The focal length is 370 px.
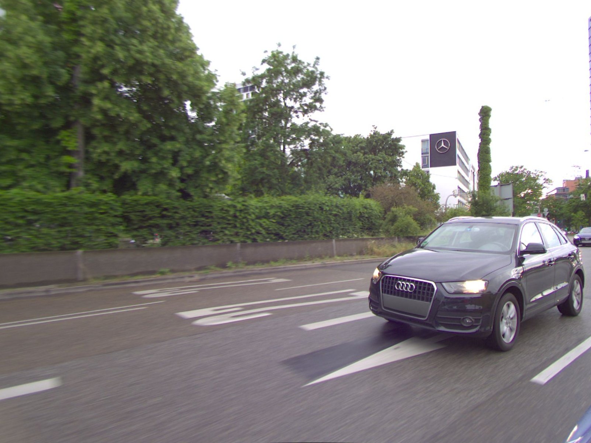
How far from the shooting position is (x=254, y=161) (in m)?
18.0

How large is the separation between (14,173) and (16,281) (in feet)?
12.5

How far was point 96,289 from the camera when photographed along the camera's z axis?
9.83m

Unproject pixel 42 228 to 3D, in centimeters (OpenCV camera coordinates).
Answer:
(-691, 18, 1041)

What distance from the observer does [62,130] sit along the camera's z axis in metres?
11.6

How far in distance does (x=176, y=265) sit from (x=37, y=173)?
4858 mm

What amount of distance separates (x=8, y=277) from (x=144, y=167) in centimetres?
514

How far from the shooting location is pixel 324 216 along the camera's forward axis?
58.3 ft

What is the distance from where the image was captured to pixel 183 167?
13496 mm

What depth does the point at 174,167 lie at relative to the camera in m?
12.9

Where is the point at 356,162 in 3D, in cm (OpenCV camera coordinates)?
(666, -619, 3932)

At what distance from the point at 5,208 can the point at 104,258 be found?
261 cm

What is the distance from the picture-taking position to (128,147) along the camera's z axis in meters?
12.6

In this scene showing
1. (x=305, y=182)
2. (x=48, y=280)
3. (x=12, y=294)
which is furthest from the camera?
(x=305, y=182)

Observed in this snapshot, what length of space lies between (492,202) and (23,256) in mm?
24347

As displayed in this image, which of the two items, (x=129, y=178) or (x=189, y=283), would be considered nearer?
(x=189, y=283)

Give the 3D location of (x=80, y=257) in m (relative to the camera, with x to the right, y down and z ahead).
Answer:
(-5.89, 0.96, 10.41)

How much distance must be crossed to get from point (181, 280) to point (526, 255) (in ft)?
30.7

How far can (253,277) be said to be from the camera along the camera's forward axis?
11463 mm

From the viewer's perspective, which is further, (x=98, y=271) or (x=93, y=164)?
(x=93, y=164)

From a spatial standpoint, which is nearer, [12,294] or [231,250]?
[12,294]

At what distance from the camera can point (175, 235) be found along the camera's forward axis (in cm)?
1308

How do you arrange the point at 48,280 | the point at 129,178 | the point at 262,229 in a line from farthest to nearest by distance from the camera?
the point at 262,229 → the point at 129,178 → the point at 48,280
